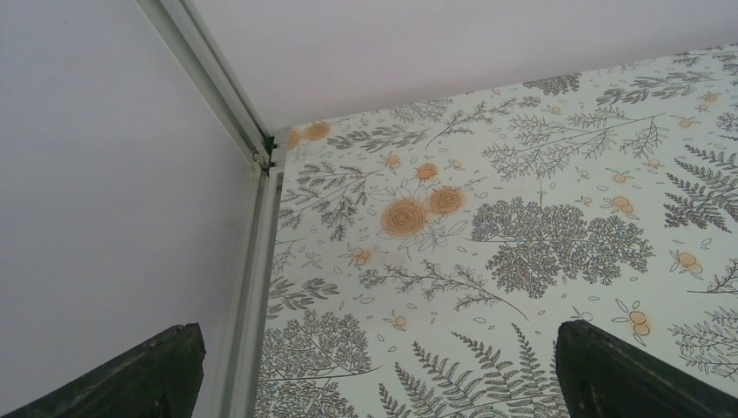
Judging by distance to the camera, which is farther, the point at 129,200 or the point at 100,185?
the point at 129,200

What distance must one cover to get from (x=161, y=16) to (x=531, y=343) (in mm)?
395

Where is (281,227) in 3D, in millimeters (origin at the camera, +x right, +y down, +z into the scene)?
(-85, 19, 360)

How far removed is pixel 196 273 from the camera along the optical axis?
337 mm

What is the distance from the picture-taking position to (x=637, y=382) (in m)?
0.067

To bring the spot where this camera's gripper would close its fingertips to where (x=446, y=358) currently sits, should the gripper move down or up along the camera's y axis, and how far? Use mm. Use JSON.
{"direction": "down", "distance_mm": 71}

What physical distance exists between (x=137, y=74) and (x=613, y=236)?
1.303 ft

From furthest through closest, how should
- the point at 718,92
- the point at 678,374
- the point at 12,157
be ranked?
the point at 718,92 → the point at 12,157 → the point at 678,374

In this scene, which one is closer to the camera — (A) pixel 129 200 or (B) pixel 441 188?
(A) pixel 129 200

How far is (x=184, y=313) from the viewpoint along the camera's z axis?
31.5 cm

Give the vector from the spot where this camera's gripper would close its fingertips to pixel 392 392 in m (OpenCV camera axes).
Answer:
(0.013, 0.092, 0.163)

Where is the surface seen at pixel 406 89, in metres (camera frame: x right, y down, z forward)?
(0.041, -0.134, 0.425)

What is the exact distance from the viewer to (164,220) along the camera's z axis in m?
0.311

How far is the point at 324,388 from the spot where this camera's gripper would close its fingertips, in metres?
0.201

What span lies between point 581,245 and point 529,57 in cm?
21.7

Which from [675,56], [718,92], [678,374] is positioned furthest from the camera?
[675,56]

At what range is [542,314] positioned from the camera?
26.6 cm

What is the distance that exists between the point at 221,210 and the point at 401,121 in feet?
0.698

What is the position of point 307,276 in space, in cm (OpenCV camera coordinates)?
(-5.4, 5.9, 32.4)

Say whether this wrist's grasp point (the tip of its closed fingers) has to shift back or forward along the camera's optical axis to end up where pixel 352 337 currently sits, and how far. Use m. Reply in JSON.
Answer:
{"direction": "forward", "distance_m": 0.191}

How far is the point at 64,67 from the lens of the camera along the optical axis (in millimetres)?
237

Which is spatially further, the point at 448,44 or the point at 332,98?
the point at 332,98

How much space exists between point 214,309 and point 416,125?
0.272m

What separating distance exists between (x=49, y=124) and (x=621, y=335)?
0.384m

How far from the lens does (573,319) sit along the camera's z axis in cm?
26.1

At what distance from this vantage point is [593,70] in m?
0.405

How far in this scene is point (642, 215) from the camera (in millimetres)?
292
